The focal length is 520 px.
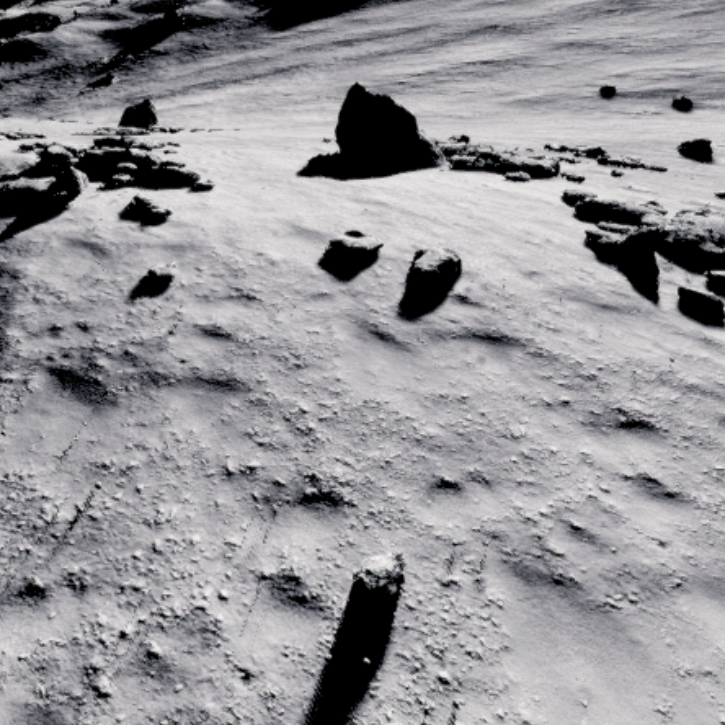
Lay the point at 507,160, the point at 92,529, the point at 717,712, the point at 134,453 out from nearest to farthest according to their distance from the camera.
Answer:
the point at 717,712 < the point at 92,529 < the point at 134,453 < the point at 507,160

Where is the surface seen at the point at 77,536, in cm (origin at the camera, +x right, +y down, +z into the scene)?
(-282, 171, 494)

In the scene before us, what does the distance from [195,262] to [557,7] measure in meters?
87.8

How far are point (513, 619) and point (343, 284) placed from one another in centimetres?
586

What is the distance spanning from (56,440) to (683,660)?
6502 mm

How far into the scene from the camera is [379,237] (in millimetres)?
10829

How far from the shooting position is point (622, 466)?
6411 mm

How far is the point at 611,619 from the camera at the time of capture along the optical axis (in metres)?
4.89

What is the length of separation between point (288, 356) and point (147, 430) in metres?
2.17

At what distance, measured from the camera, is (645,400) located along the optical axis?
7487 mm

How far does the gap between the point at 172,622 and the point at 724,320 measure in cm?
987

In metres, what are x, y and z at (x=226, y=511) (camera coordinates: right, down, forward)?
(-1.43, 1.54, 5.33)

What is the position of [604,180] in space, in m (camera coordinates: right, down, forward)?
(8.01, -6.14, 18.25)

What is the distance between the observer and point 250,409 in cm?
648

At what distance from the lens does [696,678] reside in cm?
458

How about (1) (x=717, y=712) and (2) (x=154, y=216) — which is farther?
(2) (x=154, y=216)

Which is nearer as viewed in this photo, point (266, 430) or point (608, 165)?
point (266, 430)

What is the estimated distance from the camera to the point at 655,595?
5.12m

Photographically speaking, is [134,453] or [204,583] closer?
[204,583]

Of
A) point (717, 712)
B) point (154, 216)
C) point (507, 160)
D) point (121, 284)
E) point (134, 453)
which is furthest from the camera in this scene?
point (507, 160)

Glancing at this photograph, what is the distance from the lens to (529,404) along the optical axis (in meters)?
7.10

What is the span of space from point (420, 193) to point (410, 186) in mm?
657

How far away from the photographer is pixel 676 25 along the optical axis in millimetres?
55642
